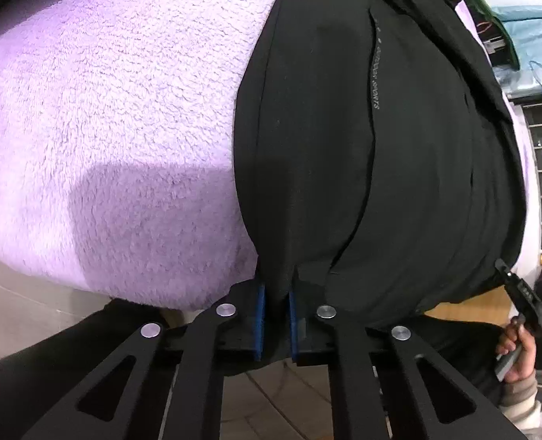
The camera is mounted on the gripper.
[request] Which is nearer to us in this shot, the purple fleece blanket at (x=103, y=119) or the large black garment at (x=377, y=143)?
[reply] the purple fleece blanket
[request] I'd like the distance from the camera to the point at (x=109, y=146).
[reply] roughly 8.5 centimetres
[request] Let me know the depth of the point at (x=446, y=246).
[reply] roughly 19.0 centimetres
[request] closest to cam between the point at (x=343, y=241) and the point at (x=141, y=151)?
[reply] the point at (x=141, y=151)
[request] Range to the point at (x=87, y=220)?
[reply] roughly 8.5 centimetres
